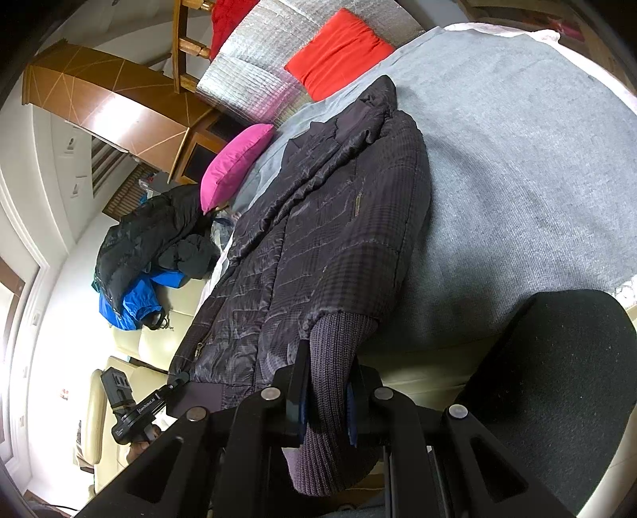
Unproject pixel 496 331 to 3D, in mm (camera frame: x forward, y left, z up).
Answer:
(119, -106, -32)

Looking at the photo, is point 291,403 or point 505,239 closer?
point 291,403

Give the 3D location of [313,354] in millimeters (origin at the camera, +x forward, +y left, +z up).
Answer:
(103, 4, -33)

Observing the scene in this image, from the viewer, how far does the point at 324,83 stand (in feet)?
2.303

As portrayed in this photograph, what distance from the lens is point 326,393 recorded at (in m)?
0.091

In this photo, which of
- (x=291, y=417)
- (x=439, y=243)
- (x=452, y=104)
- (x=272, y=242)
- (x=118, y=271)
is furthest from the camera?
(x=118, y=271)

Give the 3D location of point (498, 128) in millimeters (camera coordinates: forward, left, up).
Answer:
(160, -176, 150)

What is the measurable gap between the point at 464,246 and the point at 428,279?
0.038 meters

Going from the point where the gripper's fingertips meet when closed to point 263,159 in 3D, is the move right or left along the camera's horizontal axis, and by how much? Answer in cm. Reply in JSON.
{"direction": "left", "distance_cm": 20.3}

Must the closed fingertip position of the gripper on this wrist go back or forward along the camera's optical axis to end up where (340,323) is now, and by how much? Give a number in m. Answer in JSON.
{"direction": "back", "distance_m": 0.022}

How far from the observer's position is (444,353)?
5.65 inches

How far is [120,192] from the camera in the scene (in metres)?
3.280

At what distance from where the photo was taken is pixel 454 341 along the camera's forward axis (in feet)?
0.458

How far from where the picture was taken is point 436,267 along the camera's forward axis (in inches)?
6.67

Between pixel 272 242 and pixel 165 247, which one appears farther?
pixel 165 247

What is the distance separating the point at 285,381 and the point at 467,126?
0.289 meters

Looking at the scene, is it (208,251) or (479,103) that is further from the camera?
(208,251)

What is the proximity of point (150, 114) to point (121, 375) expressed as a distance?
1.202 metres

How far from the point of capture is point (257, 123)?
3.492ft

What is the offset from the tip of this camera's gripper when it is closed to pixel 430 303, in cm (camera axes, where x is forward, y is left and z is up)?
(3.3, -7.7, 1.9)

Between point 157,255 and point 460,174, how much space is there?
940mm

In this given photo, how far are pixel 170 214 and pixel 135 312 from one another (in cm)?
42.2

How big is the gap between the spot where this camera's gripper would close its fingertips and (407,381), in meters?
0.077

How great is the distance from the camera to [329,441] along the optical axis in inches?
3.27

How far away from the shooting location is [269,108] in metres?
0.986

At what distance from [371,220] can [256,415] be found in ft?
0.417

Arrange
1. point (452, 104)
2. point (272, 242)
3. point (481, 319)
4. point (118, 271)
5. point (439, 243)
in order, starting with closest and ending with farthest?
point (481, 319) → point (439, 243) → point (452, 104) → point (272, 242) → point (118, 271)
